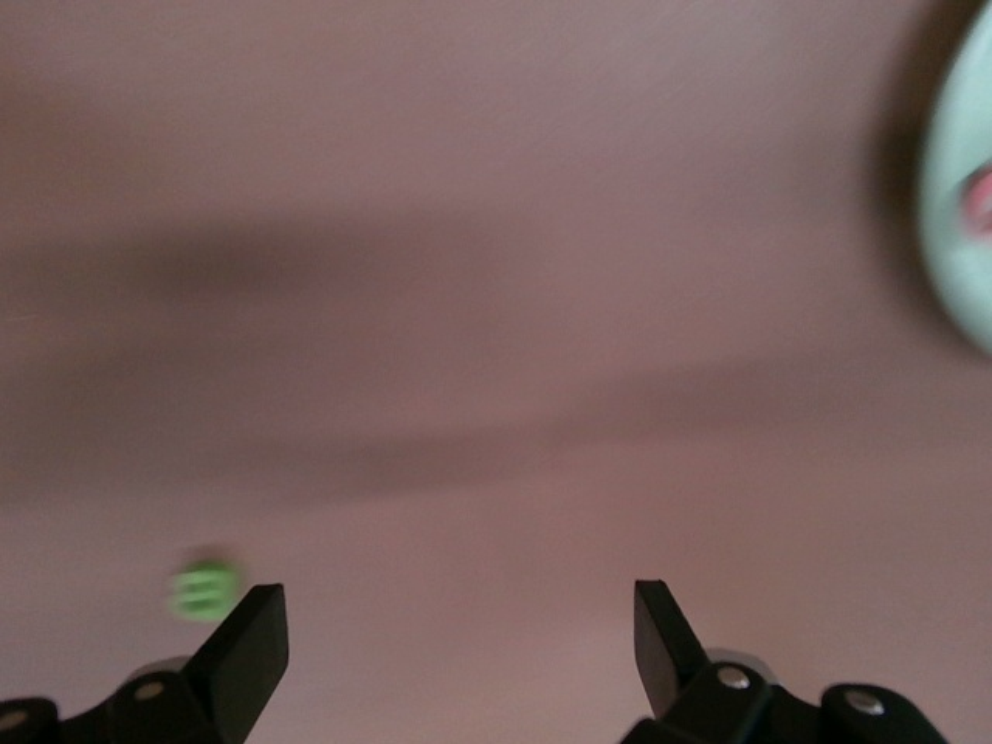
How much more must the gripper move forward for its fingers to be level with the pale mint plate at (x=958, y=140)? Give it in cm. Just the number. 8.0
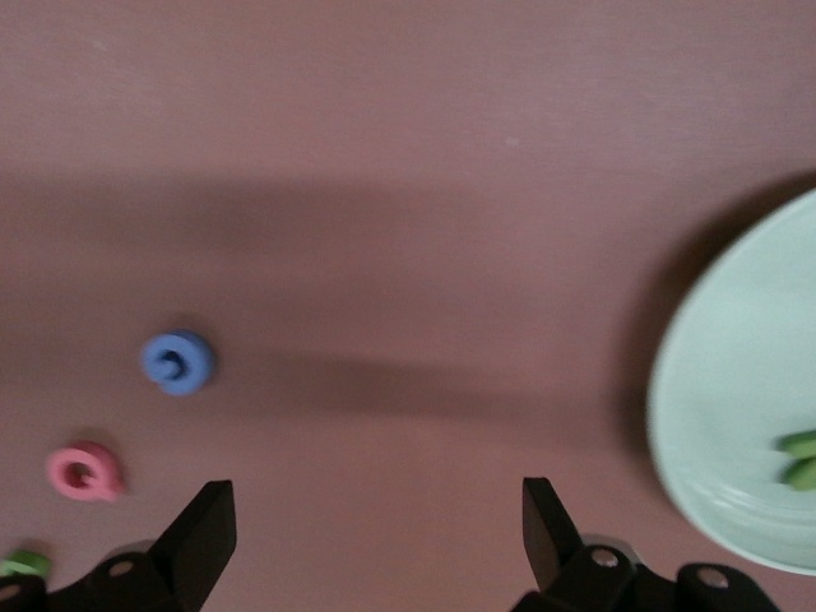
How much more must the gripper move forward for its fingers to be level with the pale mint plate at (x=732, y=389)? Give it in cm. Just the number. 7.2
